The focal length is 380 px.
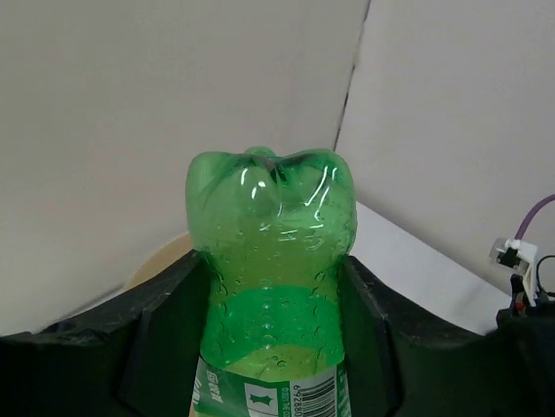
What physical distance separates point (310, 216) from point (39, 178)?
15.58 inches

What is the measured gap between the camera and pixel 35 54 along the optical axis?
0.351 metres

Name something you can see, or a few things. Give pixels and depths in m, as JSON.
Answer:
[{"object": "bin", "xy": [157, 263], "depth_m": 0.359}, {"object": "green bottle", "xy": [270, 275], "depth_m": 0.123}]

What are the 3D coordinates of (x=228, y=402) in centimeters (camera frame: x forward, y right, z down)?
(12.6, -1.6, 6.5)

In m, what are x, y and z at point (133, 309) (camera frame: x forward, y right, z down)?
(0.089, -0.034, 0.023)

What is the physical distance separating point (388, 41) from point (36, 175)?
1.920 feet

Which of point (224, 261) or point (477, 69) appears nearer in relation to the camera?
point (224, 261)

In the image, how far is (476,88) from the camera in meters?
0.603

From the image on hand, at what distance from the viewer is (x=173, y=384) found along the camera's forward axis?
0.101m

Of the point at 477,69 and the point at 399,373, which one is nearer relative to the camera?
the point at 399,373

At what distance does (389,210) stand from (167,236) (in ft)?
1.532

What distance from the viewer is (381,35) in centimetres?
68.1

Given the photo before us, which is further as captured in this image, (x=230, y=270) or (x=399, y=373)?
(x=230, y=270)

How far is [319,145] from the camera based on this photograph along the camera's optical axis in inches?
32.31

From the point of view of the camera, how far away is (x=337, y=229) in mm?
126

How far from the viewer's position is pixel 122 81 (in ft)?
1.392

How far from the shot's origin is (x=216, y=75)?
0.516 metres

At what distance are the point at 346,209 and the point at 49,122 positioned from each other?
374 mm
